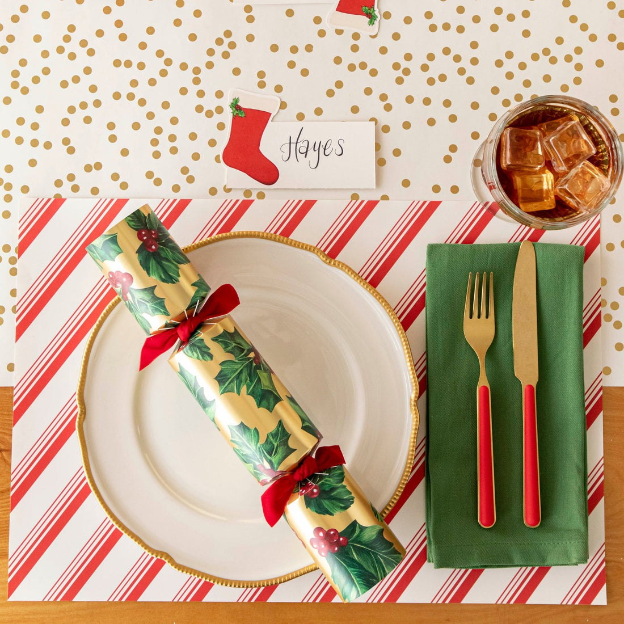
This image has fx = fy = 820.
The breadth of the white dinner plate at column 189, row 451 is about 27 cm.
As far as I can tell, the christmas cracker is 56 cm from the camera.
Based on the photo, the length of the gold fork is estimated at 19 cm.
The estimated depth of the gold knife from the camera is 63 cm.
Between the christmas cracker and the gold knife, the physically larger object is the christmas cracker.
